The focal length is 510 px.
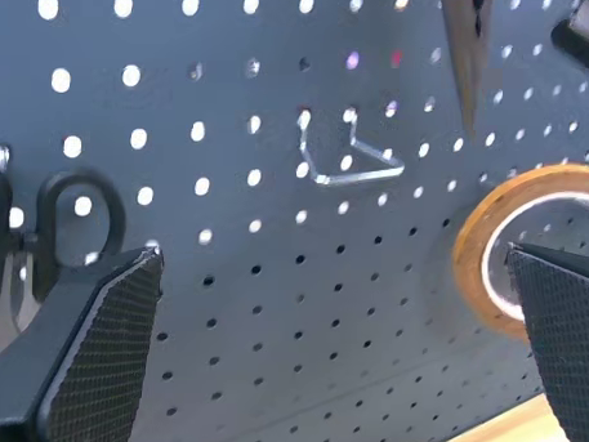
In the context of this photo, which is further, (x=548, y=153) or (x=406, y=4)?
(x=548, y=153)

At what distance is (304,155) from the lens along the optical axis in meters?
0.222

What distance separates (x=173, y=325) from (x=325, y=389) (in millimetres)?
113

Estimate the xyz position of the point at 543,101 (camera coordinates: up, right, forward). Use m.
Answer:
(0.065, 0.136, 0.274)

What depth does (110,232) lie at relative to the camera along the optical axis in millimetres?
196

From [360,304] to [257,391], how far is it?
7.2 centimetres

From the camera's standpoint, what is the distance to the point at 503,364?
0.383 m

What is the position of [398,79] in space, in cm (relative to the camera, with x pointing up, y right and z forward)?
(6.4, 4.7, 22.7)

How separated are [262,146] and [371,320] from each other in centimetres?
13.1

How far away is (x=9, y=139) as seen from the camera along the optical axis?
0.551ft

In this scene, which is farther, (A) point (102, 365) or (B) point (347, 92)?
(B) point (347, 92)

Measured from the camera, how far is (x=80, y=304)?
74 millimetres

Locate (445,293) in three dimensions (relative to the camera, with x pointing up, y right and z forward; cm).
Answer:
(-4.4, 9.2, 31.1)

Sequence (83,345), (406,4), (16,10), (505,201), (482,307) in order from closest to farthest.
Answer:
(83,345), (16,10), (406,4), (505,201), (482,307)

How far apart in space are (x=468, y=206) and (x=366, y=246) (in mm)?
68

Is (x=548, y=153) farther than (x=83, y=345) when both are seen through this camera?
Yes

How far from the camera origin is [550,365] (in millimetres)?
91

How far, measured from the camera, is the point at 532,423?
0.406m

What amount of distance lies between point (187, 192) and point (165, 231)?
0.72 inches

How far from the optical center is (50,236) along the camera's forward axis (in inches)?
7.12

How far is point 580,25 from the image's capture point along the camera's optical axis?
0.416ft

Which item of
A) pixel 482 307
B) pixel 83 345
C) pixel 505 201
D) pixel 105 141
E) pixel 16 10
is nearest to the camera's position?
pixel 83 345

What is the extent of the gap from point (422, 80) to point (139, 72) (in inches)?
4.98
